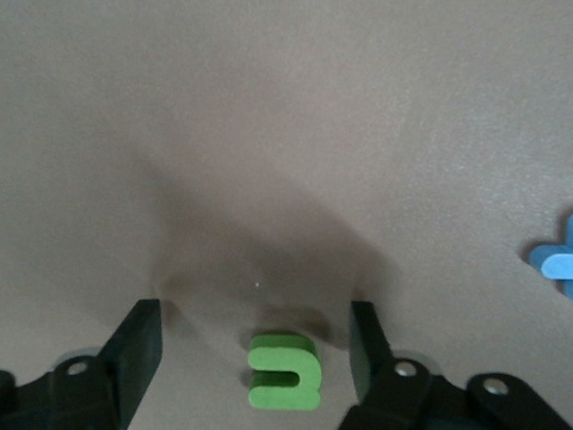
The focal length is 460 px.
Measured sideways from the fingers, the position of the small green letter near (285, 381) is 0.4 in right.
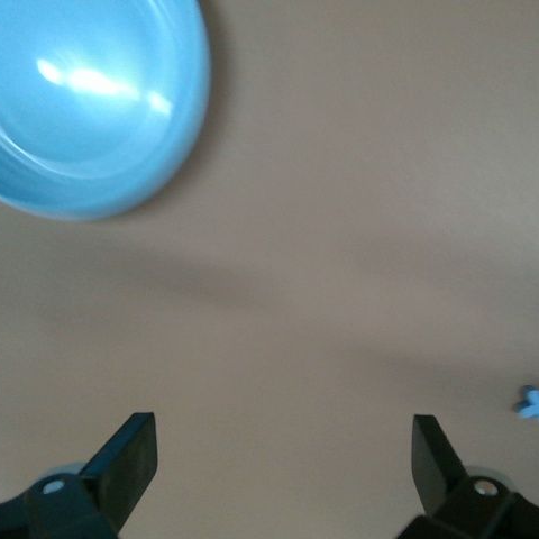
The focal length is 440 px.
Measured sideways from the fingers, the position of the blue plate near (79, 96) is 5.7 in left.
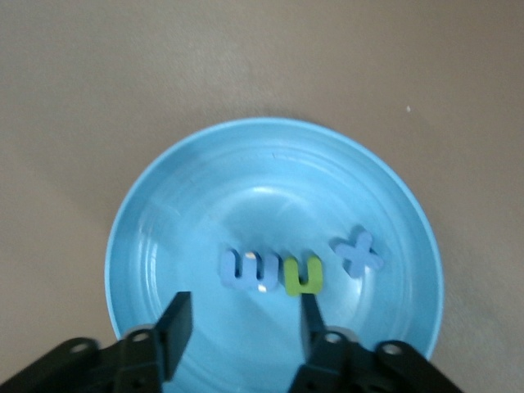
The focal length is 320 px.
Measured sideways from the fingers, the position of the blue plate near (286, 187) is 1.0 in right.
